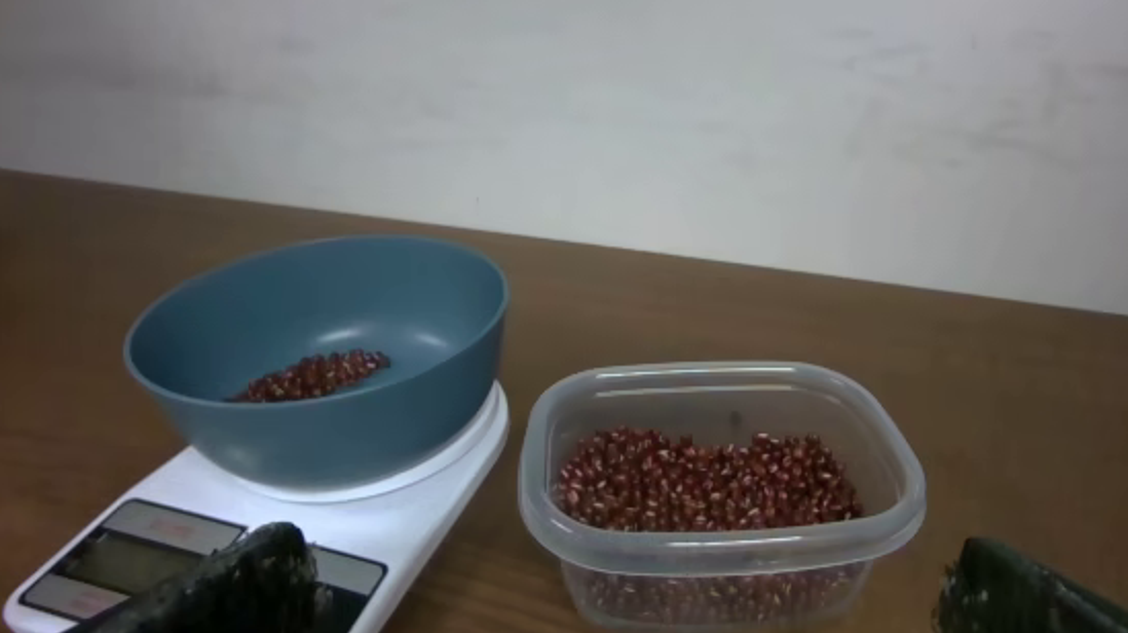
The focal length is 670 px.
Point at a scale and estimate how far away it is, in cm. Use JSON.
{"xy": [377, 525], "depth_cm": 30.0}
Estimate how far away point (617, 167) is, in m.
0.618
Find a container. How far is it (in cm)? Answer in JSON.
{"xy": [705, 584], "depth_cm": 25.0}
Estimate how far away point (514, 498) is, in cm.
34.7
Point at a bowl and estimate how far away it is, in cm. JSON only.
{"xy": [399, 296], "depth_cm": 39.7}
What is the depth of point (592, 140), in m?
0.612
